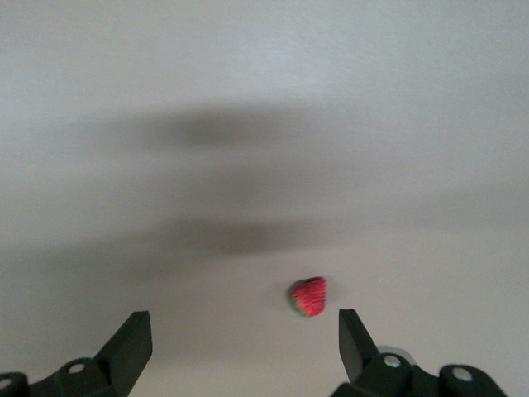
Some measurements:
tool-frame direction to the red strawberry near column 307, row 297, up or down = down
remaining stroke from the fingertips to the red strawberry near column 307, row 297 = 13.3 cm
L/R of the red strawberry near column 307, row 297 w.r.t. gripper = right
